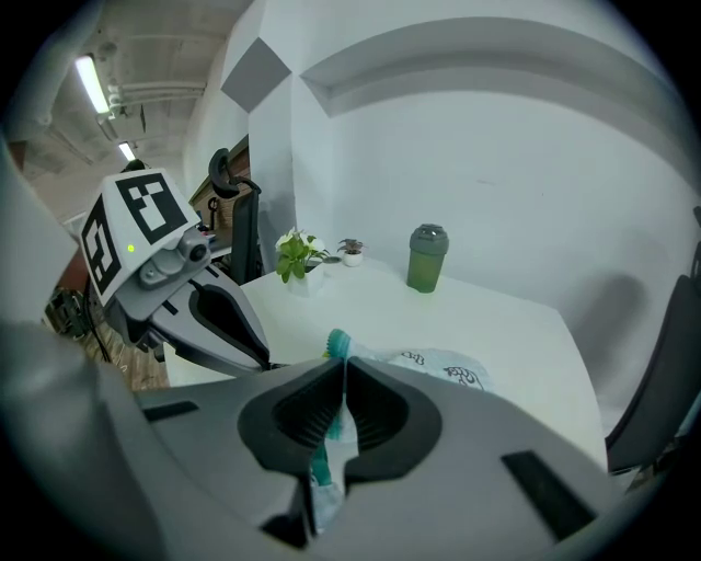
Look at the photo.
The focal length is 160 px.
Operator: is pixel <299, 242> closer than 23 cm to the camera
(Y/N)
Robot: N
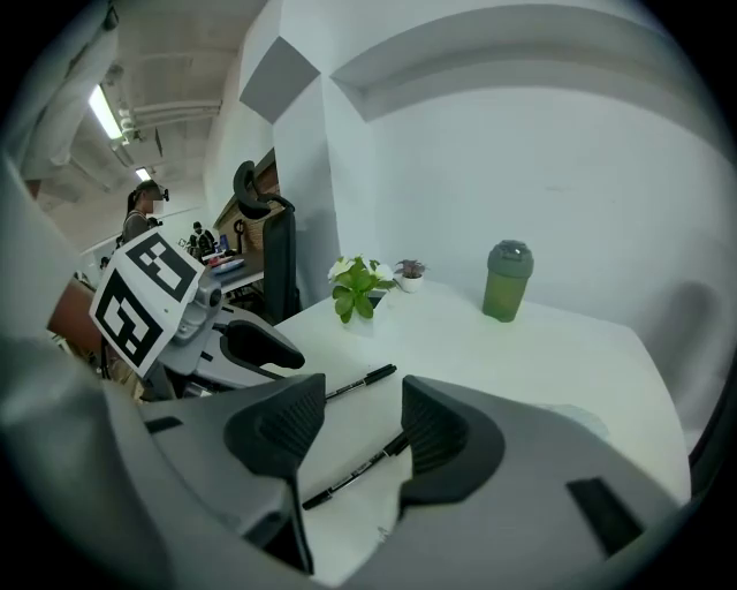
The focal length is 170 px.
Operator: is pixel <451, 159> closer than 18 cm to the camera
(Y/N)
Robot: N
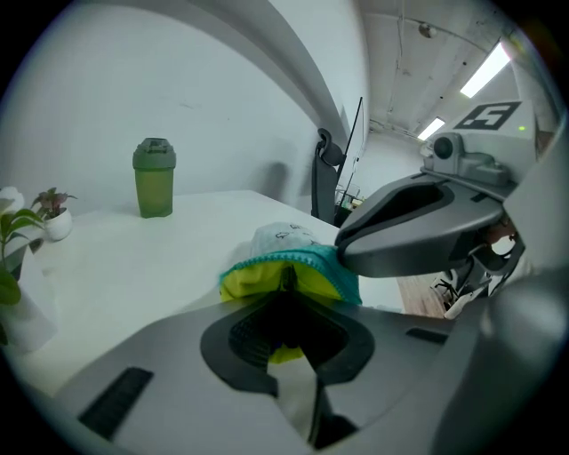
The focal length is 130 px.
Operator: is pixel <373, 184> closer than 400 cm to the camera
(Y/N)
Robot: Y
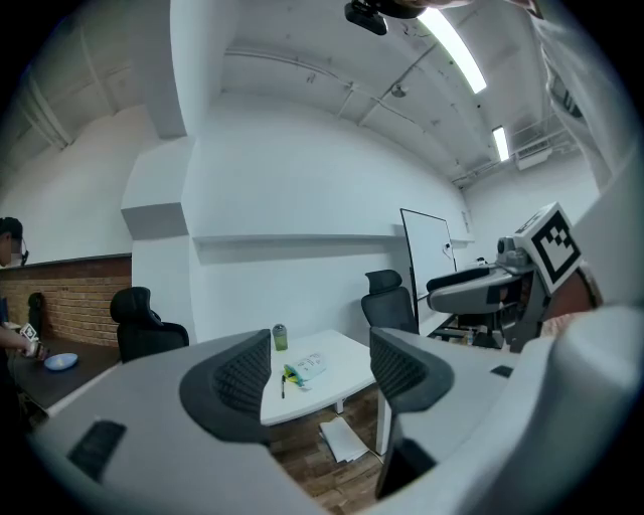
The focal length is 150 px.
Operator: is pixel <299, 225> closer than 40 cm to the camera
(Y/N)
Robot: N
